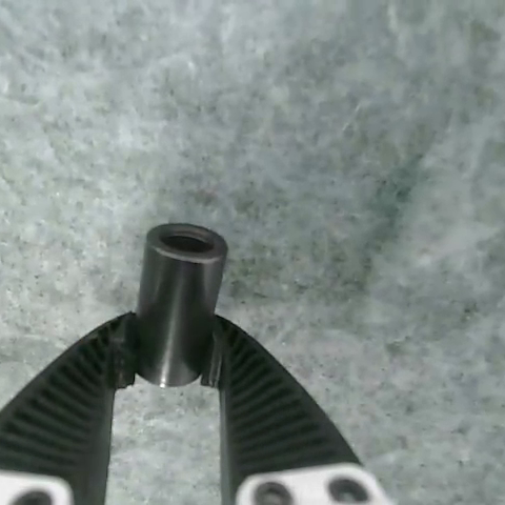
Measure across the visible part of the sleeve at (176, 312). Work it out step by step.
Actual size ≈ 3.8 cm
Edge pixels: (165, 386), (190, 224)
Apparent size = √((190 − 165)² + (386 − 224)²) = 164 px
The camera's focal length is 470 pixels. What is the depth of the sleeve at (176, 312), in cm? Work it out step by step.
Distance from the camera = focal length × actual size ÷ apparent size = 470 × 3.8 ÷ 164 = 10.9 cm
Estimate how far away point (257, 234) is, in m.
0.125
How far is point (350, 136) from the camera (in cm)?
11.8
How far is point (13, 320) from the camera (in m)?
0.135
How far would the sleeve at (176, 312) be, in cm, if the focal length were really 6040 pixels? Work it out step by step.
Distance from the camera = focal length × actual size ÷ apparent size = 6040 × 3.8 ÷ 164 = 140.0 cm
